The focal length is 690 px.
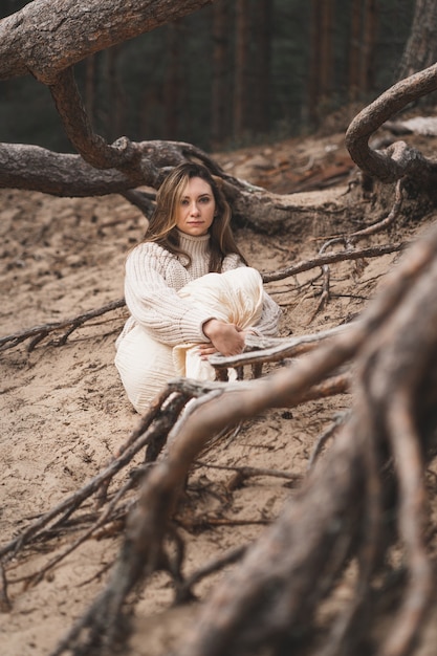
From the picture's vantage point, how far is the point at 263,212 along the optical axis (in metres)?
4.64

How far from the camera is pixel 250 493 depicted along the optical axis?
239 centimetres

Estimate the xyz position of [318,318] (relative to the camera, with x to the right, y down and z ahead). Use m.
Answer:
(0.53, -0.05, 3.69)

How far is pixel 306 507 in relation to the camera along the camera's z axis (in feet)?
4.01

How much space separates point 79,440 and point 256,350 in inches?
41.1

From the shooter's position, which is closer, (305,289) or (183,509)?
(183,509)

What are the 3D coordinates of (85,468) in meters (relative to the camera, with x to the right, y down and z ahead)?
(-0.55, 0.59, 2.87)

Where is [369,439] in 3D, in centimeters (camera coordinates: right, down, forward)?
(27, 20, 121)

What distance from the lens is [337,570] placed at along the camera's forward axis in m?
1.34

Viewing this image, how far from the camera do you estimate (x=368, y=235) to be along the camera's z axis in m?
3.96

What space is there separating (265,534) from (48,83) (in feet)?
8.64

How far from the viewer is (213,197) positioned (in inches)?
143

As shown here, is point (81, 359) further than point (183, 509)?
Yes

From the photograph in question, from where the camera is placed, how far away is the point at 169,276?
3.42m

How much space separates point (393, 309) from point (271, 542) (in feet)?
1.55

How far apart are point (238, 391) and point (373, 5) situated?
27.4ft

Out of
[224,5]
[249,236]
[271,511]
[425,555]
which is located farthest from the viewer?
[224,5]

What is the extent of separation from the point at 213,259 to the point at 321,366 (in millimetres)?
2398

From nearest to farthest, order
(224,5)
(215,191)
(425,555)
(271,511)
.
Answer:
(425,555), (271,511), (215,191), (224,5)

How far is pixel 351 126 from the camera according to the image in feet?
11.9

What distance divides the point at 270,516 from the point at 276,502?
0.26 ft

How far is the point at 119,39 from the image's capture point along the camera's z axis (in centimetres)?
304

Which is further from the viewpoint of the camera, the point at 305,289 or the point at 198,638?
the point at 305,289
